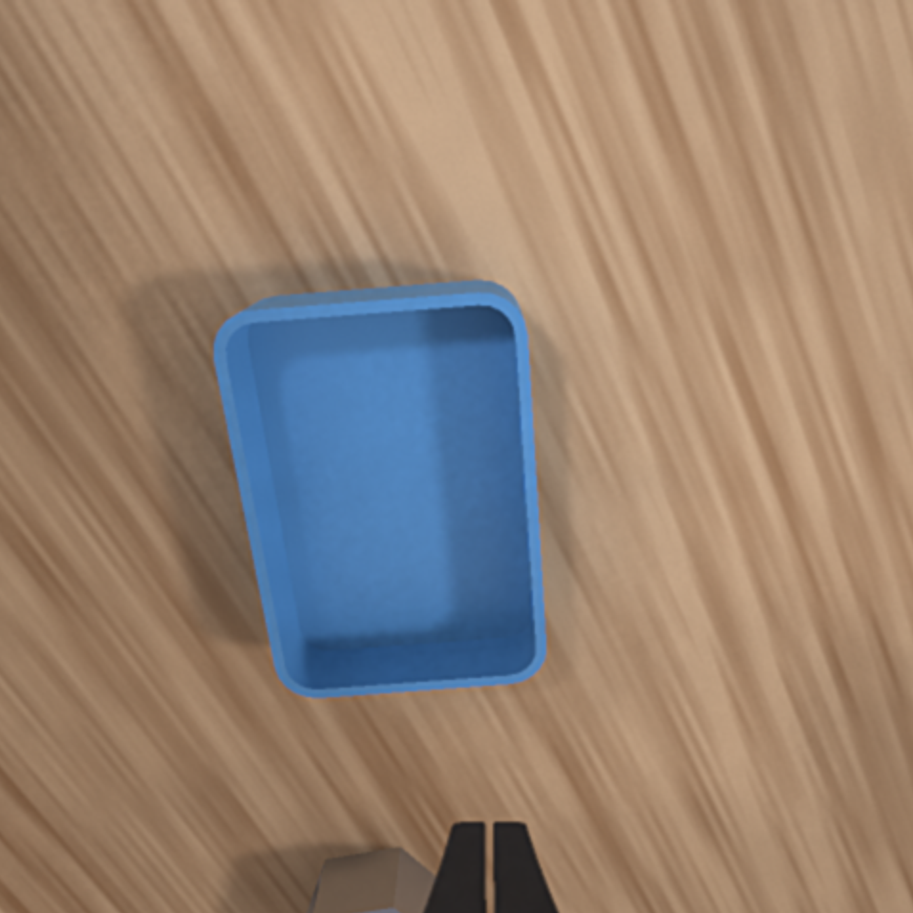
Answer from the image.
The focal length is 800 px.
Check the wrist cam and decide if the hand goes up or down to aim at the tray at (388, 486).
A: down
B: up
B
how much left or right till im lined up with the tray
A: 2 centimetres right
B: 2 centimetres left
B
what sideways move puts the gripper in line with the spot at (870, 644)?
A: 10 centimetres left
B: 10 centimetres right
B
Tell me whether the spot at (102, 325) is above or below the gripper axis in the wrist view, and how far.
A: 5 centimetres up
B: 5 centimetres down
A
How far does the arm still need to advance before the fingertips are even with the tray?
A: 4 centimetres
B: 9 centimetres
B
